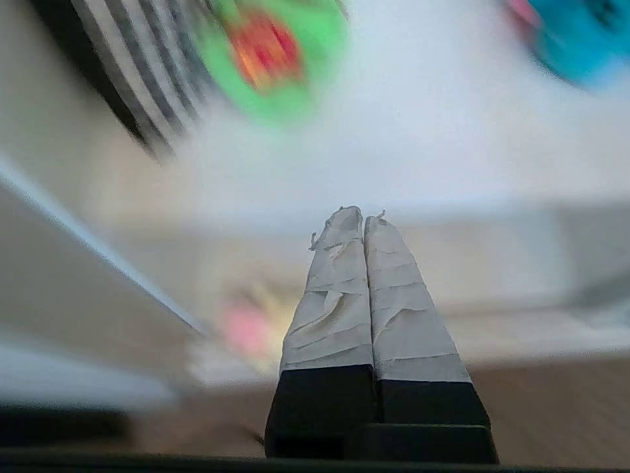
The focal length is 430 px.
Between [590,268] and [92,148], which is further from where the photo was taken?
[590,268]

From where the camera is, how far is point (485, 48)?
1.596 feet

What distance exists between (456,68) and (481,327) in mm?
538

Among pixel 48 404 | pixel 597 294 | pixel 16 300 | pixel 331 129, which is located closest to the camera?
pixel 16 300

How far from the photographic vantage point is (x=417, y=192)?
0.409 metres

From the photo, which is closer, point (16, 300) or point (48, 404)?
point (16, 300)

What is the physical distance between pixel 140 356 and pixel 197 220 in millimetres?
241

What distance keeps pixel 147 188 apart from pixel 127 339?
20.0cm

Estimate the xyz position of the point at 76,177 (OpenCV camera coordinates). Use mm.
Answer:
(-202, -50, 362)

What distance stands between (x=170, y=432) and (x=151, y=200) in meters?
0.579

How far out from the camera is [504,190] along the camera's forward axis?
41.4 centimetres

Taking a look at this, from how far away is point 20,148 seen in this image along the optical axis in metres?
0.295

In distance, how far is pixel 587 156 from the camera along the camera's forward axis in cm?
43.3

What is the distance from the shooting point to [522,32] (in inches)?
19.59

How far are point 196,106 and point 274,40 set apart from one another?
0.338ft

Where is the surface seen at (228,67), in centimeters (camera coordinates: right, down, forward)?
(-8.0, -15.6, 39.7)

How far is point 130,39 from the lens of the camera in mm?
328

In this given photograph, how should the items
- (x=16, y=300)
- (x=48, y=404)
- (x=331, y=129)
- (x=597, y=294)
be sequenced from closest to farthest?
(x=16, y=300), (x=331, y=129), (x=48, y=404), (x=597, y=294)

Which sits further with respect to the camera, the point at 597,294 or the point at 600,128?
the point at 597,294

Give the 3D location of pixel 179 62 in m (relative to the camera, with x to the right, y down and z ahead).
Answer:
(-0.122, -0.156, 0.386)

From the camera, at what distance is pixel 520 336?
2.714 feet

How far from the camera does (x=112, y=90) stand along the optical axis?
0.369 m

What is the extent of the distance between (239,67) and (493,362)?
71.0 cm
